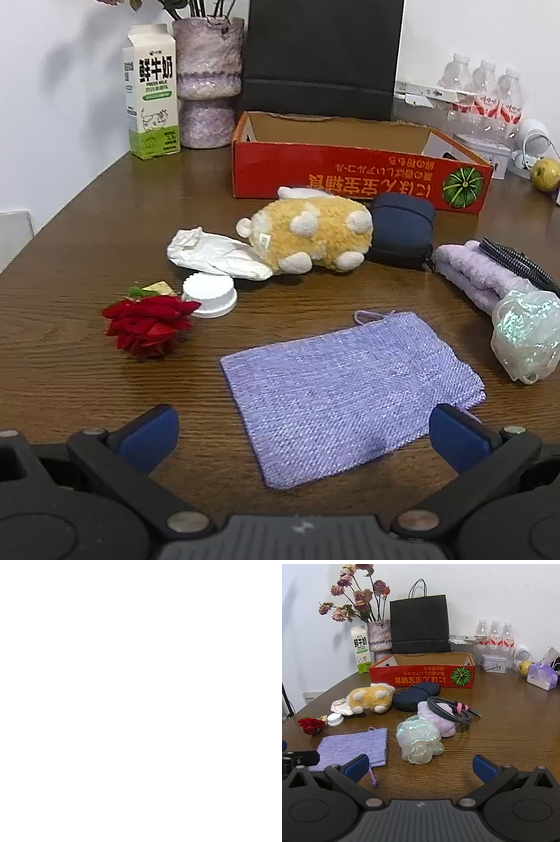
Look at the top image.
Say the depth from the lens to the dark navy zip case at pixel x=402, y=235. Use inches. 13.4 in.
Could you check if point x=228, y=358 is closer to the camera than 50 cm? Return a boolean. True
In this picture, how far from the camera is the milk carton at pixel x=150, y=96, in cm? 56.7 cm.
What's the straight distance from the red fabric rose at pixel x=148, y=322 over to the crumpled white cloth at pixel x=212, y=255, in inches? 4.0 in.
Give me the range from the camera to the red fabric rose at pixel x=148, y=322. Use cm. 21.5 cm.
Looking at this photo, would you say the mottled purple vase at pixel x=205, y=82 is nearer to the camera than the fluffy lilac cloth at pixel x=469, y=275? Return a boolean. False
